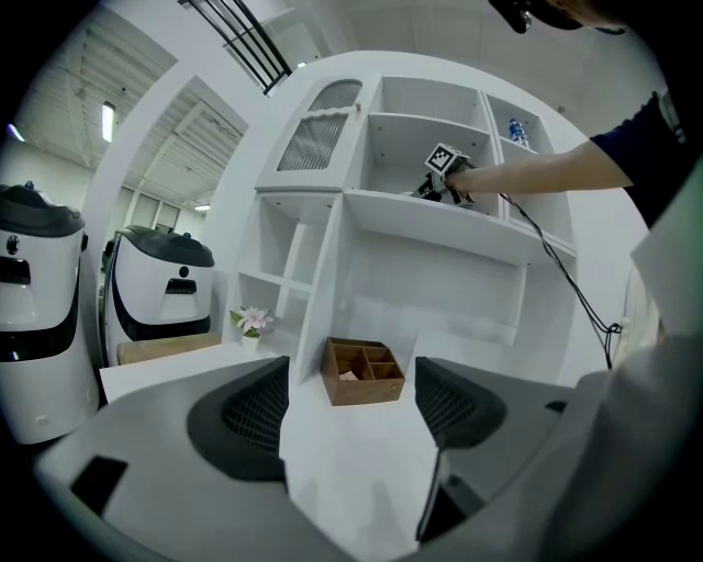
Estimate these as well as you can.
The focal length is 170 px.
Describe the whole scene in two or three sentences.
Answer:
A white desk with built-in shelves fills the middle of the view, holding a brown divided box and a small pot of pale pink flowers. On the right, a person in a dark sleeve reaches into an upper shelf, holding a device with a black-and-white square marker. On the left, large white and dark machines stand near arched openings that look into a room with ceiling lights.
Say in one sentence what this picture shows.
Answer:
A fisheye view past a gripper's jaws shows a white desk and shelving unit, with a brown compartmented box on the desk and a person's arm reaching into a shelf.
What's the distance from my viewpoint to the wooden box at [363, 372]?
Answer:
41.8 cm
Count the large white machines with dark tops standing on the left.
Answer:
Two.
